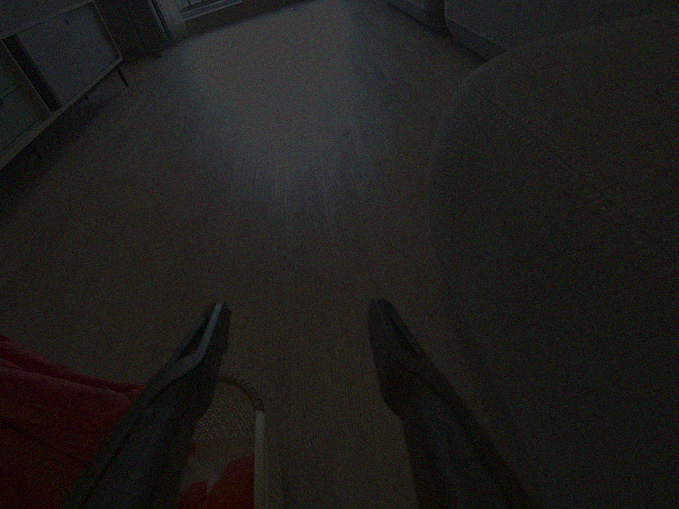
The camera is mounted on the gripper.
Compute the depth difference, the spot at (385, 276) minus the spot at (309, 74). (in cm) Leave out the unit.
-90.0

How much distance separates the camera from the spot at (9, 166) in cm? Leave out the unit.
157.7

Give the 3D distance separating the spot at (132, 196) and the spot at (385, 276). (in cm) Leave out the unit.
90.3

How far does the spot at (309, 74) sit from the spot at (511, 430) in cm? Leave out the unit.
154.7

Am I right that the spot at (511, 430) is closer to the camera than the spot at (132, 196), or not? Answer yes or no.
yes

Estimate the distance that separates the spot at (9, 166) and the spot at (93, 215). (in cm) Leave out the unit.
109.8

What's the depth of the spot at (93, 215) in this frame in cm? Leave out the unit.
104.5

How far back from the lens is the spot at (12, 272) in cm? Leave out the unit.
91.4

